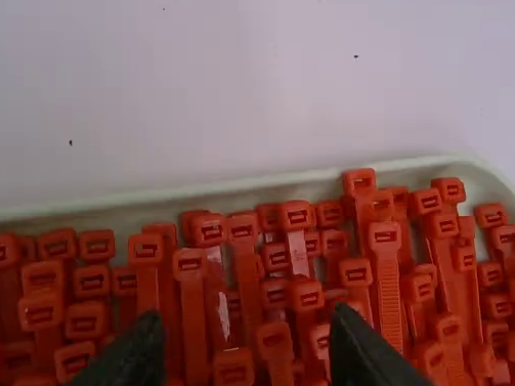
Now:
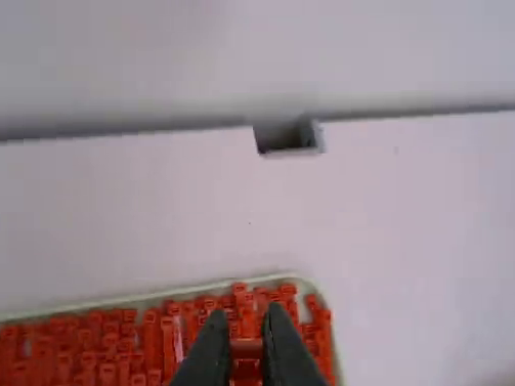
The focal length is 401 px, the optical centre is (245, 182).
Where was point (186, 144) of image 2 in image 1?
out of view
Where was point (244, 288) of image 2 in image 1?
[369, 182]
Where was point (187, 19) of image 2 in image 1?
out of view
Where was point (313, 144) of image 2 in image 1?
out of view
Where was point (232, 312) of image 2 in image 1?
[346, 239]
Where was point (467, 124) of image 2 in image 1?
out of view
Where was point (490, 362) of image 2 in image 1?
out of view
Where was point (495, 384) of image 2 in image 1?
out of view
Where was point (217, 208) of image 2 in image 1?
[290, 20]
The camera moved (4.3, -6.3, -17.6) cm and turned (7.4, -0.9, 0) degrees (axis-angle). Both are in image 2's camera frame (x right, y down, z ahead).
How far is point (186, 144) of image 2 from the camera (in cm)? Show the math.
In image 1: out of view, so can't triangulate
Depth ≈ 34.4 cm
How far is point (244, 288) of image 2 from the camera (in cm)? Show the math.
In image 1: (369, 182)
Lens distortion: small
With the camera's turn undone = (369, 182) rotated by (-7.4, 0.9, 0) degrees = (377, 234)
Parallax in x = 377 − 244 = 133 px
Pixels from centre = 377 − 245 = 132 px
Depth = (focal length × move right − pixels from centre × move ahead) / parallax = (401 × 4.3 − 132 × (-17.6)) / 133 = (1724.3 − (-2323.2)) / 133 = 4047.5 / 133 = 30.4 cm
